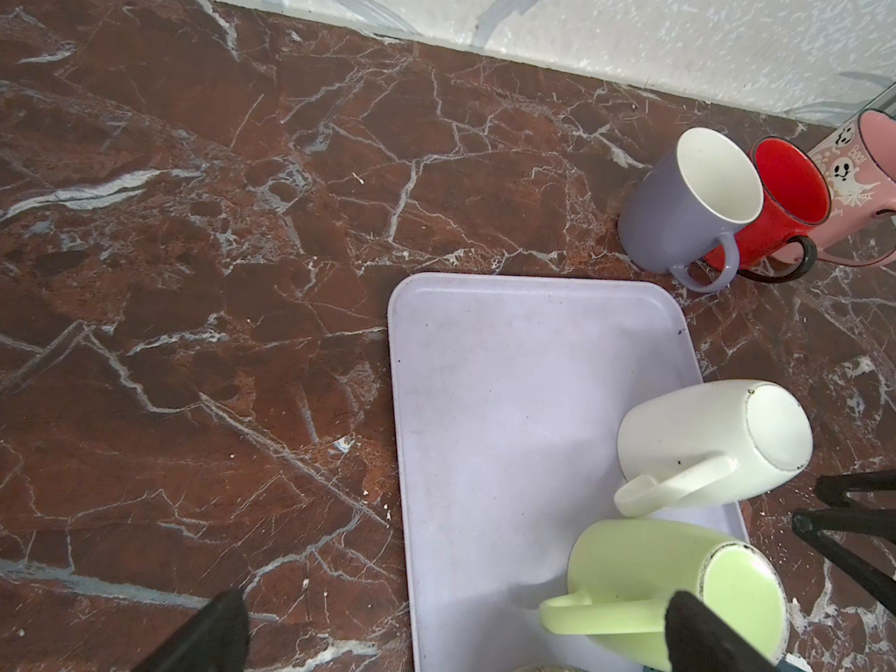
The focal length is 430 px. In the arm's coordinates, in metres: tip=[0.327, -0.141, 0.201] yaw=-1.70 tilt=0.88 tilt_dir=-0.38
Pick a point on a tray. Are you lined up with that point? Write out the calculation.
Tray: at (525, 362)
Going straight down, the gripper lands at: (366, 581)
Error right in the picture ~ 0.112 m
Error up in the picture ~ 0.146 m
Picture right, in the arm's axes = (cos(yaw), sin(yaw)) = (cos(-1.70), sin(-1.70)) = (-0.129, -0.992)
Picture up, in the arm's axes = (-sin(yaw), cos(yaw)) = (0.992, -0.129)
Move = error right * picture right + error up * picture up = 0.112 * (-0.129, -0.992) + 0.146 * (0.992, -0.129) = (0.130, -0.130) m
New position = tip + move = (0.327, -0.141) + (0.130, -0.130) = (0.457, -0.271) m
Distance to move = sqrt(0.130**2 + (-0.130)**2) = 0.184 m
Lined up (within 0.02 m)? 0.184 >= 0.02, so no
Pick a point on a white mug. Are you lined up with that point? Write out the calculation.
White mug: at (713, 442)
Going straight down, the gripper lands at: (366, 581)
Error right in the picture ~ 0.196 m
Error up in the picture ~ 0.073 m
Picture right, in the arm's axes = (cos(yaw), sin(yaw)) = (cos(-1.70), sin(-1.70)) = (-0.129, -0.992)
Picture up, in the arm's axes = (-sin(yaw), cos(yaw)) = (0.992, -0.129)
Move = error right * picture right + error up * picture up = 0.196 * (-0.129, -0.992) + 0.073 * (0.992, -0.129) = (0.047, -0.204) m
New position = tip + move = (0.327, -0.141) + (0.047, -0.204) = (0.374, -0.345) m
Distance to move = sqrt(0.047**2 + (-0.204)**2) = 0.209 m
Lined up (within 0.02 m)? 0.209 >= 0.02, so no
